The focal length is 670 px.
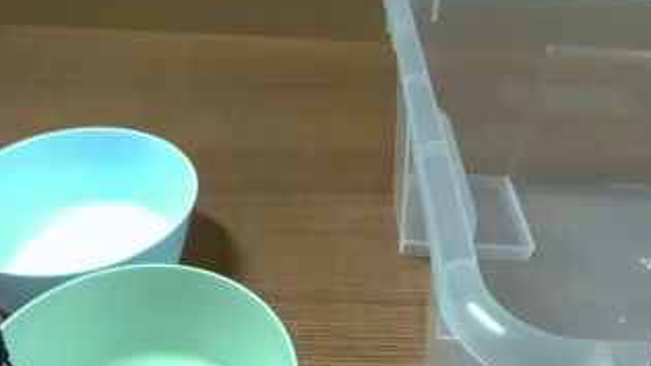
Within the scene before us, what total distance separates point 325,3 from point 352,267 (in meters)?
0.31

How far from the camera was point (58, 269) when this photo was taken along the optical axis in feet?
1.17

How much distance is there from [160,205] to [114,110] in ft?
0.45

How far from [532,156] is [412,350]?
16.4cm

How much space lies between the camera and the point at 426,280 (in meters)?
0.36

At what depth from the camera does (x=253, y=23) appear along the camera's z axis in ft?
1.98

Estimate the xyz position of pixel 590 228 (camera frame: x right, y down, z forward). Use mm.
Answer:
(156, 26, 398)

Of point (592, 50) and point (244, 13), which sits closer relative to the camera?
point (592, 50)

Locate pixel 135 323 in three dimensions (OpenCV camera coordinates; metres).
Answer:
(-0.081, 0.060, 0.295)

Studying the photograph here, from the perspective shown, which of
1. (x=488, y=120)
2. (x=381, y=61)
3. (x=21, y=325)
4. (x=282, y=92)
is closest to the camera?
(x=21, y=325)

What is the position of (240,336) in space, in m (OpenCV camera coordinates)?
(-0.035, 0.062, 0.282)

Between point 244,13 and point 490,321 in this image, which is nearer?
point 490,321

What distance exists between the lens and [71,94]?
50.4 centimetres

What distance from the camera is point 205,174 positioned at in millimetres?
429

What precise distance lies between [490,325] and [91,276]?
185 mm

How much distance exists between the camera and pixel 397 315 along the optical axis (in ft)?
1.11

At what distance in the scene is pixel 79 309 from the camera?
0.28 metres

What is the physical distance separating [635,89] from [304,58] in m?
0.28

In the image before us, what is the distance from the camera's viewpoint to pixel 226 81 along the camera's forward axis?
1.743 ft

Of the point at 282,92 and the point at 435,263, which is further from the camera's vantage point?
the point at 282,92

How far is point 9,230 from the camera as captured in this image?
365 mm

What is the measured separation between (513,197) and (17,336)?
11.08 inches

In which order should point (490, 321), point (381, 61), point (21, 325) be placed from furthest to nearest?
1. point (381, 61)
2. point (21, 325)
3. point (490, 321)
